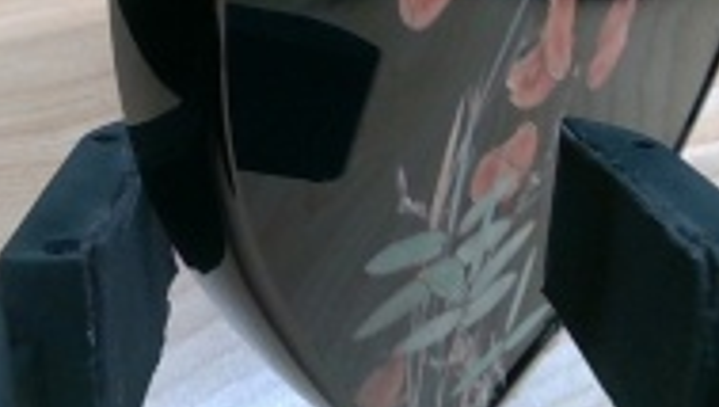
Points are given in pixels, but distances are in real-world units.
[request] What distance is there between the spot at 625,154 and the spot at 686,382? Roughly is fine.
[reply] 3cm
[request] Looking at this photo, would you say the spot at 173,344 is nearer to the camera than the spot at 77,355? Return a boolean.
[reply] False
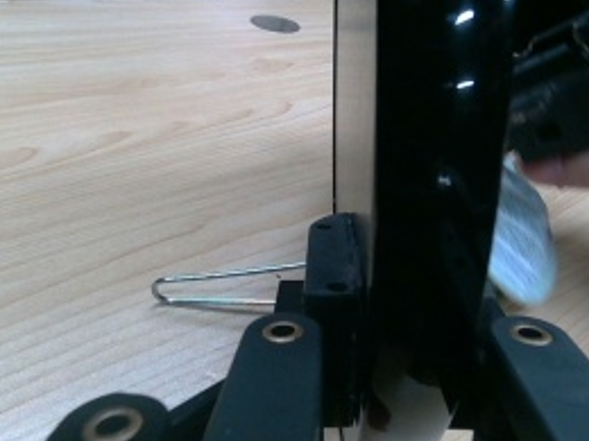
[request] What distance is there between the spot at 374,344 and the spot at 69,356? Roughly is fine.
[reply] 14cm
[request] Looking at this photo, would you say the spot at 374,344 is nearer to the camera than the spot at 531,145? Return a boolean.
[reply] True
